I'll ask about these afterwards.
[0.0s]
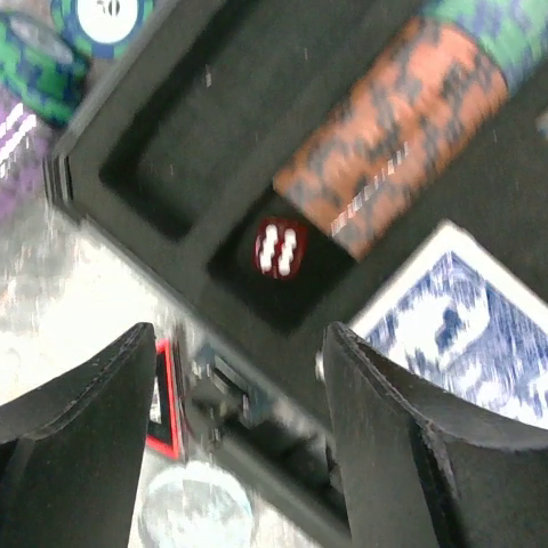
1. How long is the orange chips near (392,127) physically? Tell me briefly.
Estimated 68 millimetres.
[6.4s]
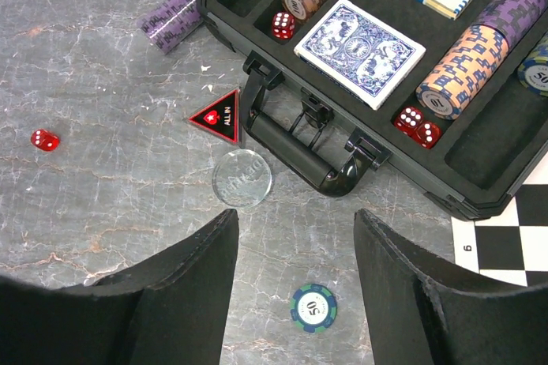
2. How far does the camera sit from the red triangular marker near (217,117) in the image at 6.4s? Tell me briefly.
I'd estimate 347 millimetres.
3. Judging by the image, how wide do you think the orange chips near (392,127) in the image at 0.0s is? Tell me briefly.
Just about 37 millimetres.
